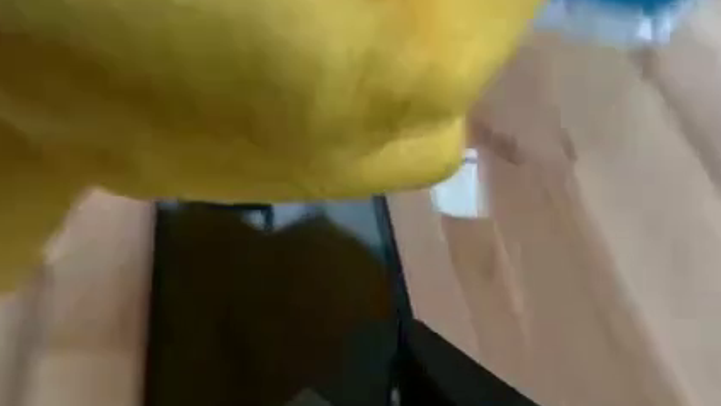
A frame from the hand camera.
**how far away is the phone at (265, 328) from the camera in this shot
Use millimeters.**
147

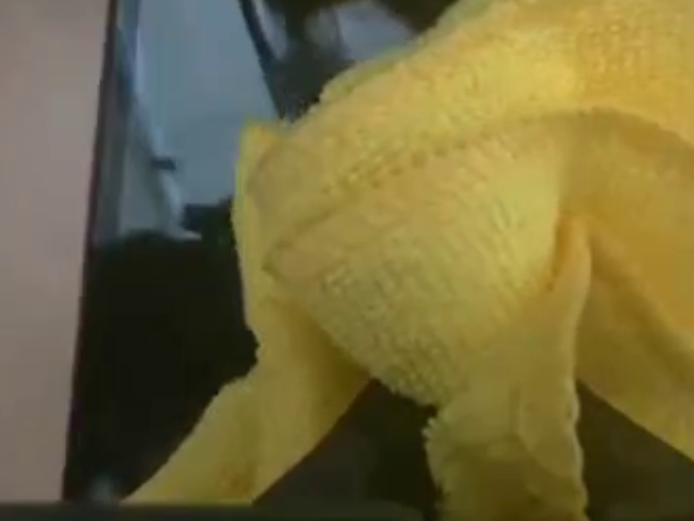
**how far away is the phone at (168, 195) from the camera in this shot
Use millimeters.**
124

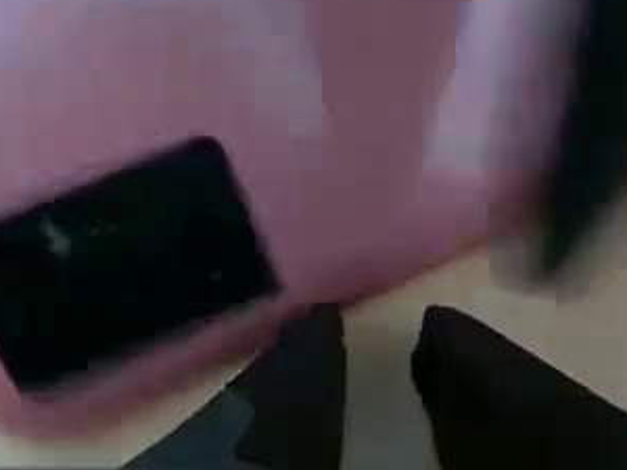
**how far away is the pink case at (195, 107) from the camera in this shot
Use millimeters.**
95

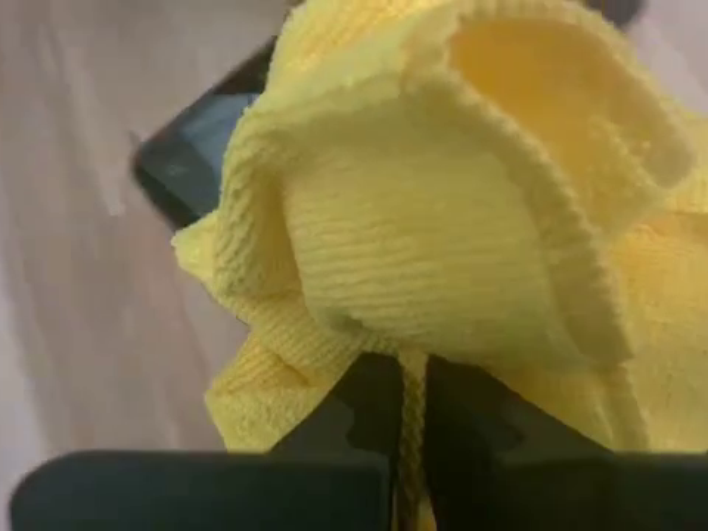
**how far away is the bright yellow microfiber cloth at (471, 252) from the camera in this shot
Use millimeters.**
78

